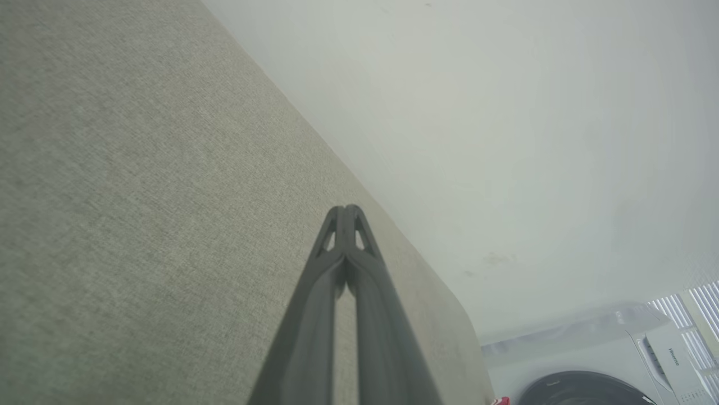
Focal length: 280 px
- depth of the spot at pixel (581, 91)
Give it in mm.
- 551 mm
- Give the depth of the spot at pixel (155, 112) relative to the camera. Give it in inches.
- 7.6 in
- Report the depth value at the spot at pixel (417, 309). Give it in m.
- 0.383 m
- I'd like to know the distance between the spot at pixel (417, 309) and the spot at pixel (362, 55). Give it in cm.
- 46.6 cm
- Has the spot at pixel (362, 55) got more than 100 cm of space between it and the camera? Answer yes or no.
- no
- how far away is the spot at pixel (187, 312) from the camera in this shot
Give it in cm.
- 15.3 cm
